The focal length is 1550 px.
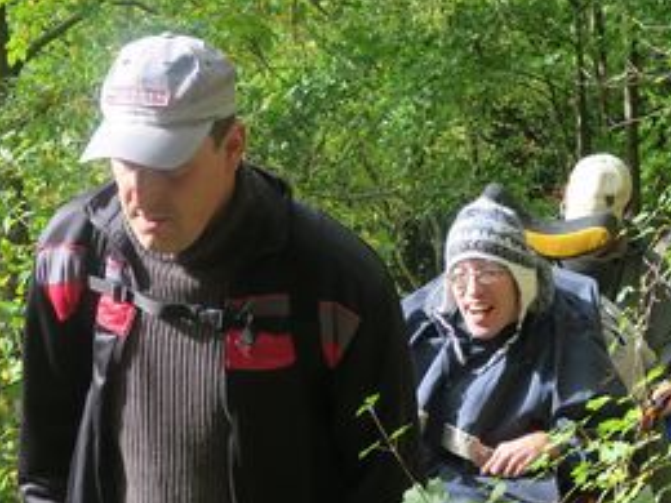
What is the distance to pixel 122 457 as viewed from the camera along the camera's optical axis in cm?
331

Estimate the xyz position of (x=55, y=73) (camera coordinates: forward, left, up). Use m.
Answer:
(14.11, 2.51, 1.59)

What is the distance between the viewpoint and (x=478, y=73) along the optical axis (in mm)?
14294

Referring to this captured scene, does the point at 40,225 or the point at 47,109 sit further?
the point at 47,109

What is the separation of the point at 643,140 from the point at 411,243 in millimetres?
3157

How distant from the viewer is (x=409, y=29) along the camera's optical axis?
1416cm

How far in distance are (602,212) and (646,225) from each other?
0.26 meters

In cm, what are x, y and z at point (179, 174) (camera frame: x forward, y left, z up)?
(309, 31, 15)

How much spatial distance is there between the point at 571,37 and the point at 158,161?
1222 centimetres

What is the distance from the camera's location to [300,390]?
10.6 feet

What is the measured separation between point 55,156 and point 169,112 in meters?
5.43

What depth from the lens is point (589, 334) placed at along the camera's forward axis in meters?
4.95

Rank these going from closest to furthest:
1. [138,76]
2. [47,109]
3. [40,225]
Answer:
[138,76] → [40,225] → [47,109]

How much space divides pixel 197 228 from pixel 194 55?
1.14ft

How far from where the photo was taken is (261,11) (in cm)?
1309

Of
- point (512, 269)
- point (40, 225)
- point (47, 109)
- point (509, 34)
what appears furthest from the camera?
point (509, 34)

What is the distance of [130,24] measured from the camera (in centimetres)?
1438

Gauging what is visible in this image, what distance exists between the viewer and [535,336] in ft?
16.3

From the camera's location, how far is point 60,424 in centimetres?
347

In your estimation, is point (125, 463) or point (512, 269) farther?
point (512, 269)

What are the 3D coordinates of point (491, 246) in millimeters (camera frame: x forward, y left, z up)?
(4844, -489, 16)

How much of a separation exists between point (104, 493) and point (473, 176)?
36.8 ft

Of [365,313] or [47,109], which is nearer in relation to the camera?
[365,313]
